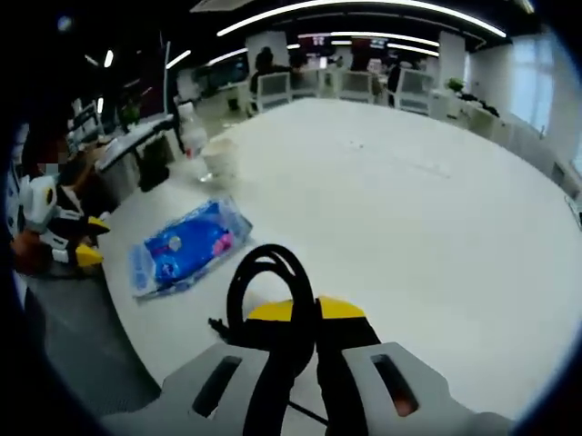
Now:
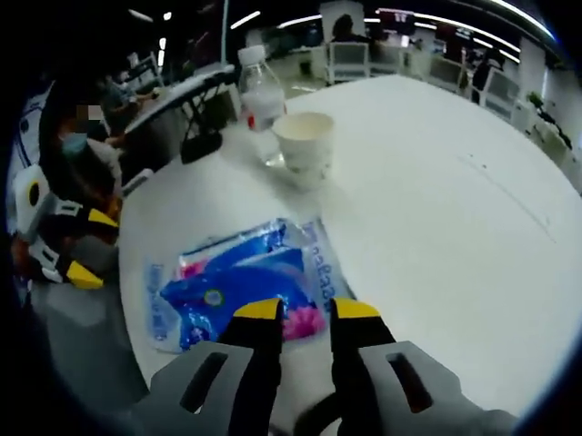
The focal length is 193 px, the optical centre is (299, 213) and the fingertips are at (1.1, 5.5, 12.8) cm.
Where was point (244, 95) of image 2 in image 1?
[181, 136]
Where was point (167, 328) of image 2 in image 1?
[147, 279]
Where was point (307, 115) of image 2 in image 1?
[220, 140]
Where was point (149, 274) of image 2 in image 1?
[133, 250]
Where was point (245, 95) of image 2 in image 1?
[182, 136]
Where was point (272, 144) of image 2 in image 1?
[203, 166]
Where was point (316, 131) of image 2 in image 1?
[223, 147]
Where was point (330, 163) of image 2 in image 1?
[236, 166]
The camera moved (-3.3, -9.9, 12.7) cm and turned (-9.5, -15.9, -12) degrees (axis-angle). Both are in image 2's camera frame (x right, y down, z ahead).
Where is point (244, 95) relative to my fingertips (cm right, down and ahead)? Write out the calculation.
Same point in image 1: (181, 136)
Lens distortion: too large to triangulate
Depth ≈ 19.8 cm
Right of the camera ≈ -6.8 cm
Down from the camera ≈ -14.5 cm
Offset = (right, down, depth) - fingertips = (-6.8, -14.5, 19.8) - (1.1, 5.5, 12.8) = (-7.9, -20.0, 7.0) cm
Between the fingers? no
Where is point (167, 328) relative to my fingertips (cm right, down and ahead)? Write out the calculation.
Same point in image 1: (147, 279)
Lens distortion: too large to triangulate
Depth ≈ 13.3 cm
Right of the camera ≈ -13.2 cm
Down from the camera ≈ 11.5 cm
Offset = (right, down, depth) - fingertips = (-13.2, 11.5, 13.3) - (1.1, 5.5, 12.8) = (-14.3, 6.0, 0.5) cm
Between the fingers? no
